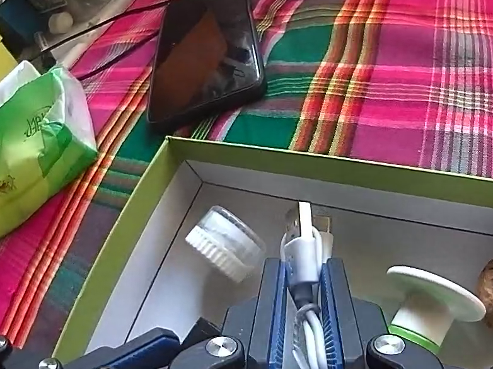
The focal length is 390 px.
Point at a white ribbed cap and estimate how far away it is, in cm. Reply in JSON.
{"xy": [226, 239], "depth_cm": 13.2}
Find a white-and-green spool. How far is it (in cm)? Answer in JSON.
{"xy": [431, 302], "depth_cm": 10.3}
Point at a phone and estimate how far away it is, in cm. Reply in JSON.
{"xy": [207, 56], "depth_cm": 23.4}
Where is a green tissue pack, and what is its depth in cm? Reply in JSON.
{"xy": [18, 154], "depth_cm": 19.0}
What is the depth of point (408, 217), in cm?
14.0
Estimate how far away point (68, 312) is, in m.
0.164
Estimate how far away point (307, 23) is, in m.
0.240
